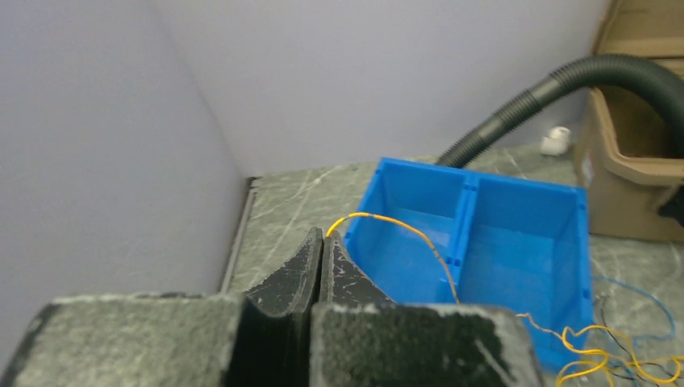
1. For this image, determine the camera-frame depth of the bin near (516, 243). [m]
0.568 m.
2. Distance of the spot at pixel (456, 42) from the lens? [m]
0.588 m.
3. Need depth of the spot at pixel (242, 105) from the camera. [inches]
27.4 in.
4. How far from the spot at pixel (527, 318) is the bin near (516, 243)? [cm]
12.8 cm.
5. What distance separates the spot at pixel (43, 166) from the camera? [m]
0.351 m.
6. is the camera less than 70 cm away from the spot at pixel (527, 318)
Yes.
